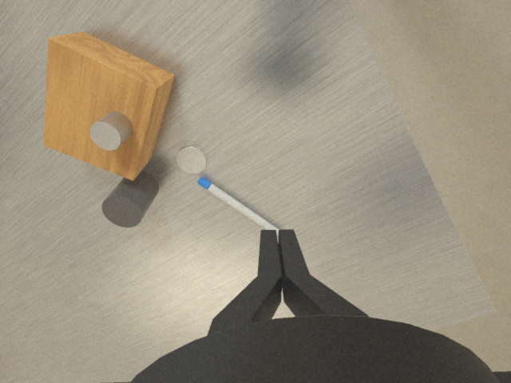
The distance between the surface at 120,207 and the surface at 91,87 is 9 cm.
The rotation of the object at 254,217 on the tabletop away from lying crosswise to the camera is 39°.
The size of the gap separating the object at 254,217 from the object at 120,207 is 4 cm.
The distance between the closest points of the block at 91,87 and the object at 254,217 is 4 cm.
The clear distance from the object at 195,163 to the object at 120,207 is 3 cm.
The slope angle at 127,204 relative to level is 1°.
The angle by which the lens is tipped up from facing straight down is 34°.
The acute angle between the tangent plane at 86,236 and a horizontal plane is 0°.
